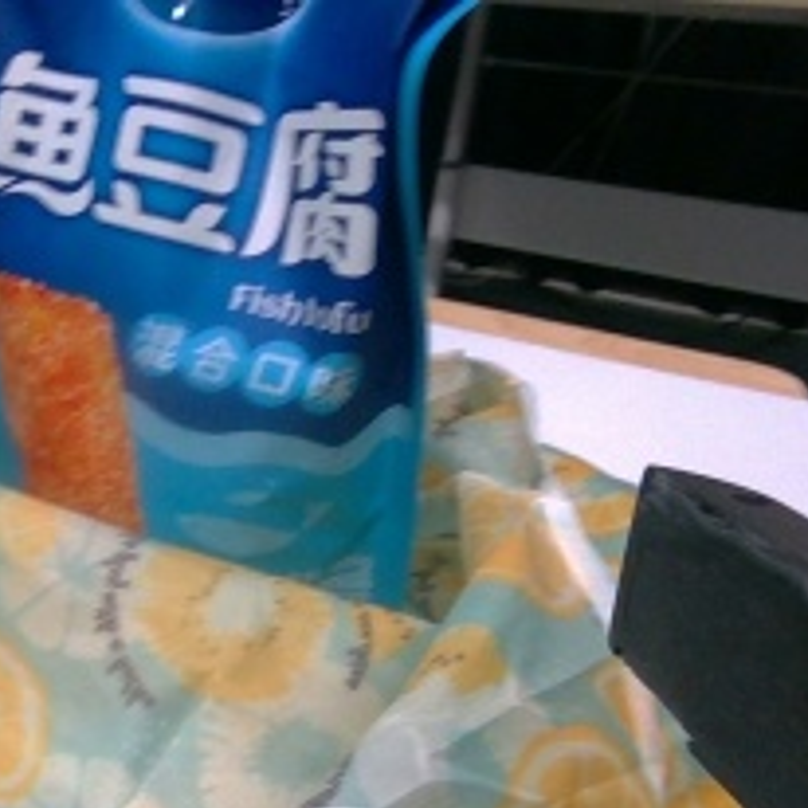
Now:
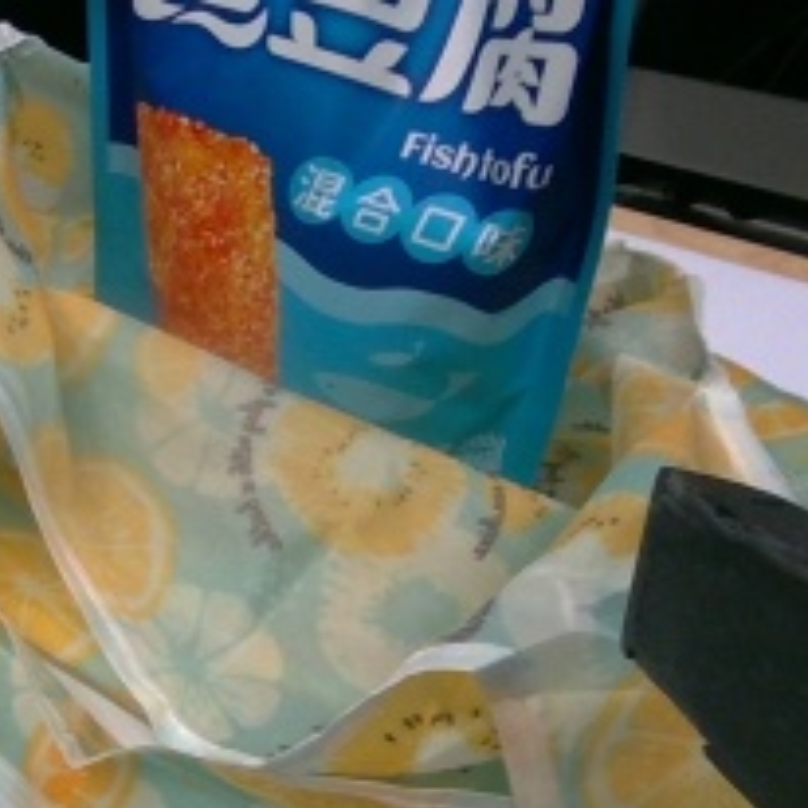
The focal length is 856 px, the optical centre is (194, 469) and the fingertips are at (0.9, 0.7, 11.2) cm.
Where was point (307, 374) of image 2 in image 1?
[170, 517]
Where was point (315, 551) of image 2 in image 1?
[189, 703]
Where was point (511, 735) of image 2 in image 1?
out of view
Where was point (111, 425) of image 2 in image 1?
out of view
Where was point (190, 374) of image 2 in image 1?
[49, 534]
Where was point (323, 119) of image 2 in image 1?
[154, 277]
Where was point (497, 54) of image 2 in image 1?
[306, 213]
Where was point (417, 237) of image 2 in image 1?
[255, 383]
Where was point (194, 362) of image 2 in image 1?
[52, 522]
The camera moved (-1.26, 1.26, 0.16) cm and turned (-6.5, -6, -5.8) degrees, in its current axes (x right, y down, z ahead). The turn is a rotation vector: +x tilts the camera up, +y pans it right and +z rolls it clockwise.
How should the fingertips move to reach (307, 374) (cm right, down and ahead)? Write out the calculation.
Same point in image 1: (170, 517)
Lens distortion: small
With the camera's turn undone = (170, 517) rotated by (6.5, 6, 5.8) degrees = (260, 422)
Disparity in y = 422 - 374 = 48 px
Pixels from centre = 422 - 469 = -47 px
Depth = (focal length × move down - pixels from centre × move ahead) / disparity = (856 × 1.26 - (-47) × 0.16) / 48 = (1078.56 - (-7.52)) / 48 = 1086.08 / 48 = 22.6 cm
Right of the camera = (x - centre x) × depth / focal length = (307 - 194) × 22.6 / 856 = 3.0 cm
Down from the camera = (y - centre y) × depth / focal length = (374 - 469) × 22.6 / 856 = -2.5 cm
Offset = (right, down, depth) - fingertips = (3.0, -2.5, 22.6) - (0.9, 0.7, 11.2) = (2.1, -3.2, 11.4) cm
If I closed now, would that point be between the fingertips? no
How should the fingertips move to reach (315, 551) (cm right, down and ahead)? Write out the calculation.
Same point in image 1: (189, 703)
Lens distortion: small
With the camera's turn undone = (189, 703) rotated by (6.5, 6, 5.8) degrees = (260, 605)
Disparity in x = 260 - 315 = -55 px
Pixels from centre = 260 - 194 = 66 px
Depth = (focal length × move right - pixels from centre × move ahead) / disparity = (856 × (-1.26) - 66 × 0.16) / (-55) = (-1078.56 - 10.56) / (-55) = -1089.12 / (-55) = 19.8 cm
Right of the camera = (x - centre x) × depth / focal length = (315 - 194) × 19.8 / 856 = 2.8 cm
Down from the camera = (y - centre y) × depth / focal length = (551 - 469) × 19.8 / 856 = 1.9 cm
Offset = (right, down, depth) - fingertips = (2.8, 1.9, 19.8) - (0.9, 0.7, 11.2) = (1.9, 1.2, 8.6) cm
If I closed now, would that point be between the fingertips? no
